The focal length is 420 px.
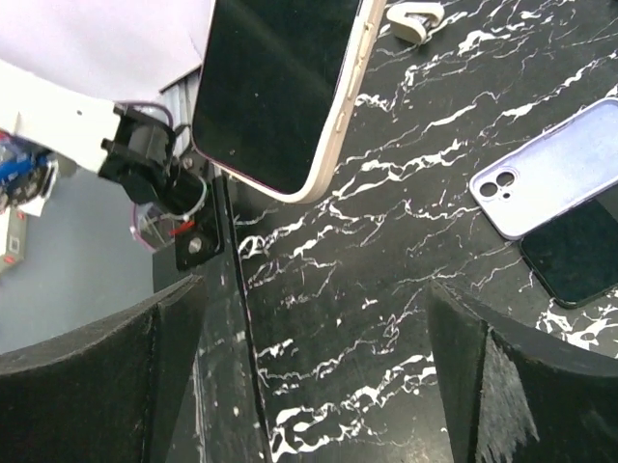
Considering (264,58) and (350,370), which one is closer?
(264,58)

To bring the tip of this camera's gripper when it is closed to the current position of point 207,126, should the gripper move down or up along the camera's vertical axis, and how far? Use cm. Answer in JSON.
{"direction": "up", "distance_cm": 6.4}

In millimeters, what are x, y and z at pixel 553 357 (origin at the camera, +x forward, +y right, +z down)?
(71, 44, 23)

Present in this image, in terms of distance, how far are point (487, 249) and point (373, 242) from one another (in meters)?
0.11

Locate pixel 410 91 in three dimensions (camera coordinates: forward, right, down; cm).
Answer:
(48.8, 12.1, -16.6)

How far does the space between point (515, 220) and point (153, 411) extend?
33.7 centimetres

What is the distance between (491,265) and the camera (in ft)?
1.16

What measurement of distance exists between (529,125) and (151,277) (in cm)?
48.2

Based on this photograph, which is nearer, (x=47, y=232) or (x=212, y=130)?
(x=212, y=130)

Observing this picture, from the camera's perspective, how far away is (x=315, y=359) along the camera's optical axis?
39.5cm

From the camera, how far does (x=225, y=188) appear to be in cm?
56.9

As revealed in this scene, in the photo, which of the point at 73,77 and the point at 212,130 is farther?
the point at 73,77

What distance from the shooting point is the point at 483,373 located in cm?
9.0

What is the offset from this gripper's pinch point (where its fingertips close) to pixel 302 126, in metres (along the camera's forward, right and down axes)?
(0.004, -0.004, -0.057)

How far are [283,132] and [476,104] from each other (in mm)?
348

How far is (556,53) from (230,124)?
1.310 ft

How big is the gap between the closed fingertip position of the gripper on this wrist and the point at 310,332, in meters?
0.27

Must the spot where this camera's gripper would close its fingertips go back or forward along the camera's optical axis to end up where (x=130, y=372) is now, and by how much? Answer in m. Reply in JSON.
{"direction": "back", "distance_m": 0.053}

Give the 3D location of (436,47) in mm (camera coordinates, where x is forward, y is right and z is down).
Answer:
(498, 155, -223)

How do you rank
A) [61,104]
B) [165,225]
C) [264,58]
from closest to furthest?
[264,58] < [61,104] < [165,225]

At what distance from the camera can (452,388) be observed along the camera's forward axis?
11.3cm

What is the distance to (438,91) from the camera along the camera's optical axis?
0.47 m

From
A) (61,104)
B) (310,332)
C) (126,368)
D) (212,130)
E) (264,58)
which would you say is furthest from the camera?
(61,104)

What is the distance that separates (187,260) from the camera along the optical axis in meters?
0.54

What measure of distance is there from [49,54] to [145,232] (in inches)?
12.91

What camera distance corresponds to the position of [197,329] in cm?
14.5

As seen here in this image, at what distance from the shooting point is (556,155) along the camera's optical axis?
0.36m
